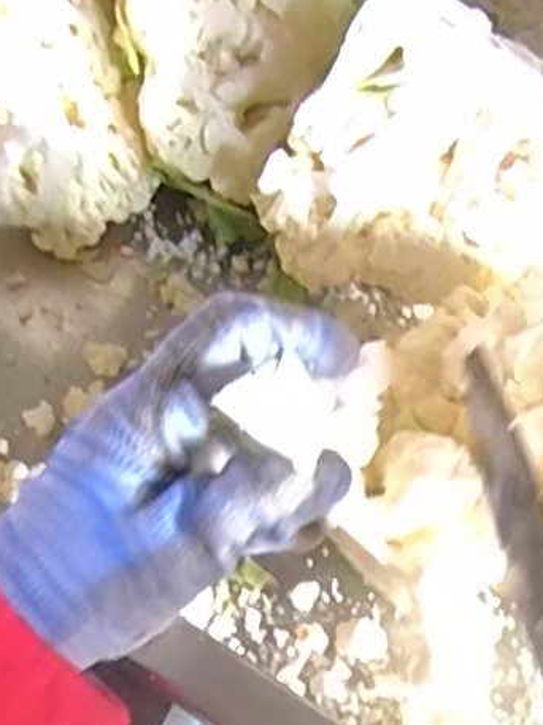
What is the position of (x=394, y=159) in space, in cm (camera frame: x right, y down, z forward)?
(4.9, -8.1, 36.4)

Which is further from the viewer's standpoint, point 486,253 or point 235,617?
point 486,253

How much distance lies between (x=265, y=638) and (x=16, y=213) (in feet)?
0.70

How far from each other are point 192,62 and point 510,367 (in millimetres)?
192

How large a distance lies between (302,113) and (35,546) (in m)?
0.21

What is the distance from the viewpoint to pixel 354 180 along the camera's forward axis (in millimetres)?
366

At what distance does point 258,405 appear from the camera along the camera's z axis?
0.771 feet

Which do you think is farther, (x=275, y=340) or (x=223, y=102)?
(x=223, y=102)

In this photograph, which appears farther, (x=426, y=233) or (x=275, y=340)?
(x=426, y=233)

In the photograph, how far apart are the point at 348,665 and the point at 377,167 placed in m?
0.20

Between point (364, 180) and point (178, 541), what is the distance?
0.19m

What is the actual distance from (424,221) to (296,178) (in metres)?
0.06

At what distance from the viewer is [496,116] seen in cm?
35.4

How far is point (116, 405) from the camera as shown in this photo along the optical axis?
249mm

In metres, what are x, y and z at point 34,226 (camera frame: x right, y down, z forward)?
(-0.106, -0.060, 0.406)

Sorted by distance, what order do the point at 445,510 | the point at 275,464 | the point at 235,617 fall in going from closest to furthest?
the point at 275,464 → the point at 445,510 → the point at 235,617

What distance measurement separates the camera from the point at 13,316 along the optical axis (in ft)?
1.33

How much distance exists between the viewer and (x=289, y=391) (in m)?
0.25

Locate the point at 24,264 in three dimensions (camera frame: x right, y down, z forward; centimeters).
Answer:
(-11.3, -4.5, 41.8)

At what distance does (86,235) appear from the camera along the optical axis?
41.3 centimetres

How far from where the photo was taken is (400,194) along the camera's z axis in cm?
37.0

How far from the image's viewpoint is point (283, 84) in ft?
1.31

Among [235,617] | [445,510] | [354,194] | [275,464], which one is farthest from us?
[354,194]
